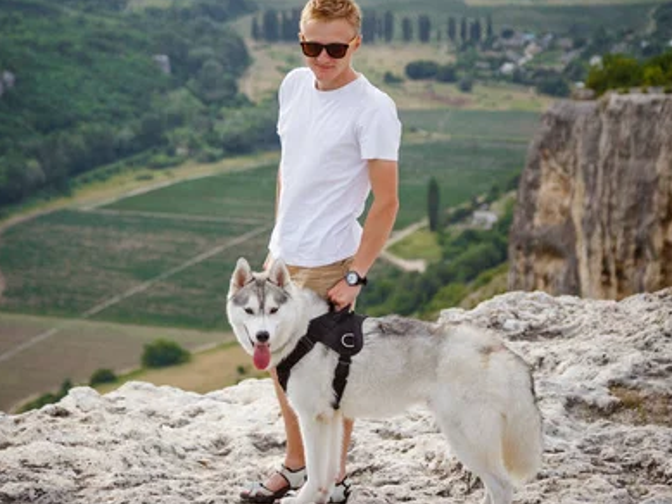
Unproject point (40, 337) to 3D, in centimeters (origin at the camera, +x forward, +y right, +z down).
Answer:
(6521, -1759, 510)

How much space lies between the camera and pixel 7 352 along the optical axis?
2456 inches

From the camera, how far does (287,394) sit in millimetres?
6992

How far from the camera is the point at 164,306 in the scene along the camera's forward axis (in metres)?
71.3

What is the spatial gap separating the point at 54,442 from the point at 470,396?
3629 millimetres

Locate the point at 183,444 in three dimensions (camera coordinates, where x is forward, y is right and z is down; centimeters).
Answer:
(908, -125, 159)

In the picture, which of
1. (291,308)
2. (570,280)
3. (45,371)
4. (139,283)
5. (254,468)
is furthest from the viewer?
(139,283)

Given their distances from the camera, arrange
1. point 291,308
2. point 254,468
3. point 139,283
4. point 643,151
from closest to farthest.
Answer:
point 291,308 → point 254,468 → point 643,151 → point 139,283

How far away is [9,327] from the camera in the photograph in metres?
67.0

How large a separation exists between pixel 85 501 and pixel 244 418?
2.57 metres

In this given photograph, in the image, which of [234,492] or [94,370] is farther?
[94,370]

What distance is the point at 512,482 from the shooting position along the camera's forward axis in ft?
22.2

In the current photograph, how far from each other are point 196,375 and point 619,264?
97.6 feet

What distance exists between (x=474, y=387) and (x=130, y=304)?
6724 centimetres

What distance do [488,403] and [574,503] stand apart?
44.2 inches

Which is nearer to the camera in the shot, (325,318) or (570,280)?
(325,318)

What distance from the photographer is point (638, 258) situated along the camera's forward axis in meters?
27.6

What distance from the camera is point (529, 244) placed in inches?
1384

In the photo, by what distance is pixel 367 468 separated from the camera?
27.5 feet

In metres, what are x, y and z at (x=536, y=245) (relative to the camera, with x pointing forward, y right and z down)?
(34.84, 6.27, -0.19)

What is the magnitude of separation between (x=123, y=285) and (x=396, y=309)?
2424 centimetres

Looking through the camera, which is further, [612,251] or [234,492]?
[612,251]

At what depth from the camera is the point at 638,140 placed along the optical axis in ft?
91.7
